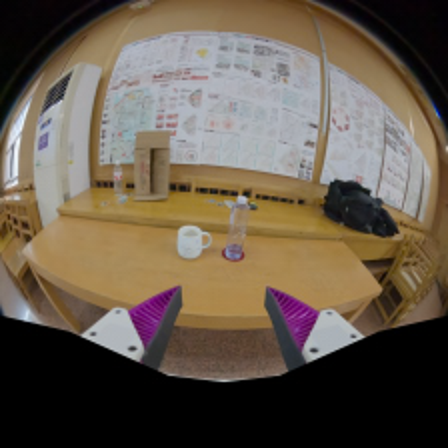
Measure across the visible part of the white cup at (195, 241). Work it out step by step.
Physical span ≈ 11.0 cm
Edges: (195, 227), (195, 257)
Span in pixels = 257 - 227 = 30 px
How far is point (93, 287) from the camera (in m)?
0.40
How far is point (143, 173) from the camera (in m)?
0.94
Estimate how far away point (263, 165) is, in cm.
114.9
